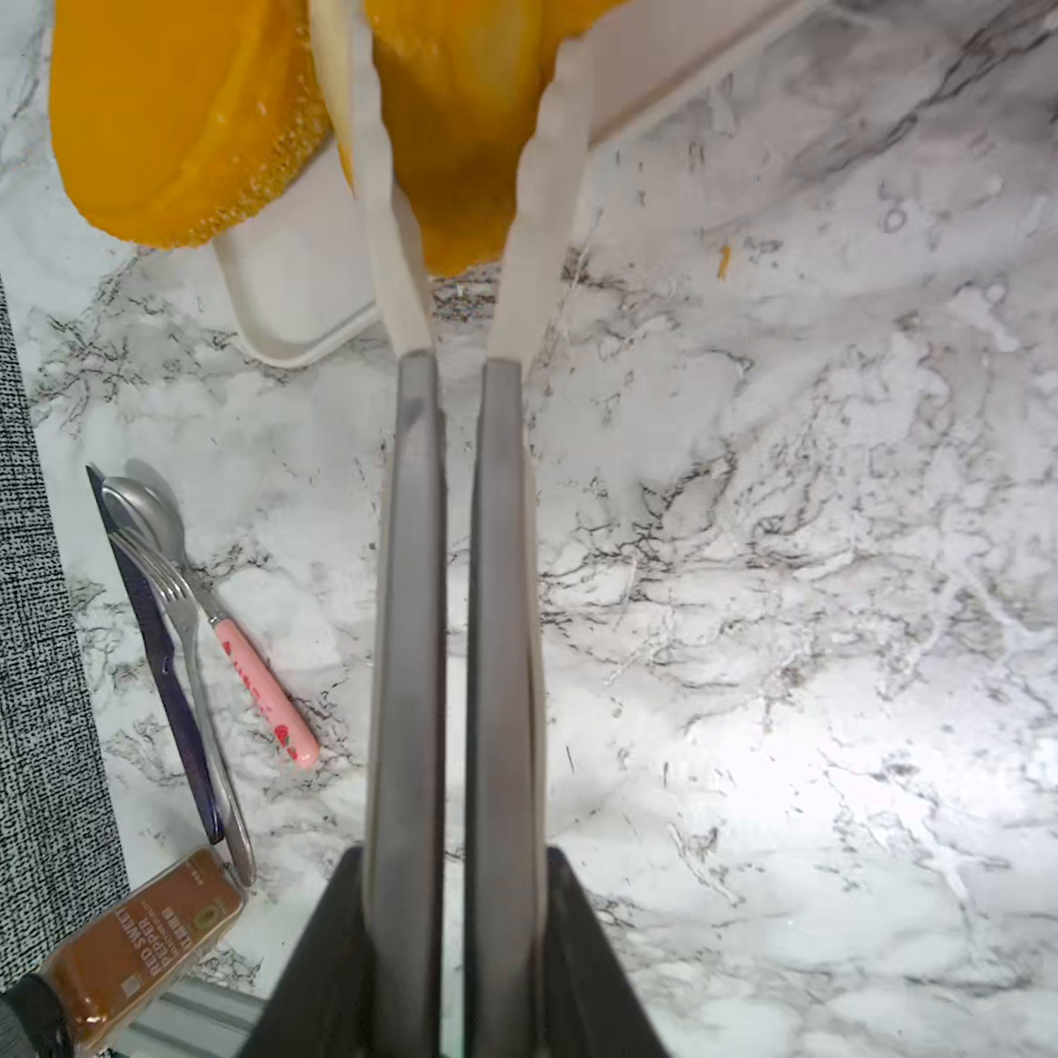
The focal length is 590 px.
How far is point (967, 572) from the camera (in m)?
0.16
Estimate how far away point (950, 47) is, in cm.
15.2
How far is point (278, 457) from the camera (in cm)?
27.8
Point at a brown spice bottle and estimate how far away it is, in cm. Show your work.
Location: (102, 975)
Opposite edges: (84, 927), (147, 1004)
Apparent span = sqrt((147 - 84)**2 + (1004 - 927)**2) = 99 px
Actual span ~ 4.4 cm
Distance from the camera = focal length * actual span / apparent span = 590 * 4.4 / 99 = 26.2 cm
